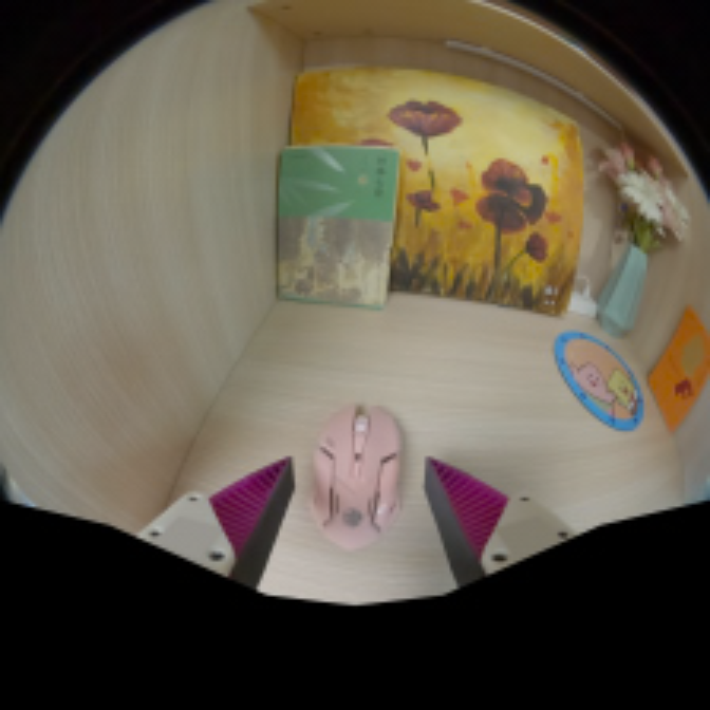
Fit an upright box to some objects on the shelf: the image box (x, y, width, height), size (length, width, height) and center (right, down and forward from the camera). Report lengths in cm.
- pink computer mouse: [311, 406, 92, 142], [11.7, 6.3, 4.0], [0.1, 9.1, 19.9] cm

